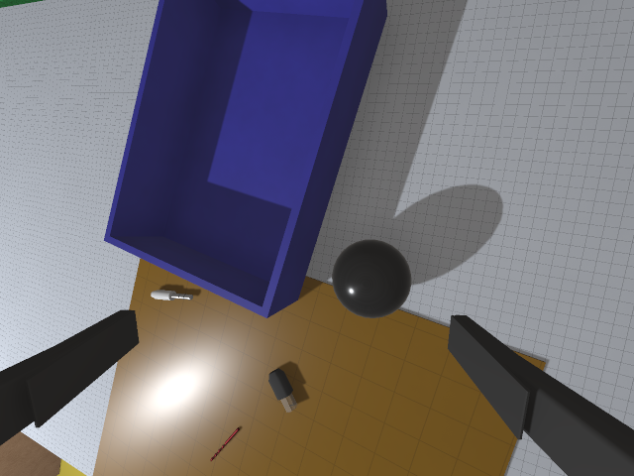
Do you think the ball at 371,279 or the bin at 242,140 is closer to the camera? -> the ball
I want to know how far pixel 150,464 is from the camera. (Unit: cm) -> 35.3 centimetres
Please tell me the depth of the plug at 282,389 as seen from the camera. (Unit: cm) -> 27.7 centimetres
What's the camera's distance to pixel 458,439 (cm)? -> 23.8 centimetres
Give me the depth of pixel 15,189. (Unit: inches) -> 17.7 inches
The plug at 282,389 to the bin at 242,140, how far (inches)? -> 10.8 inches
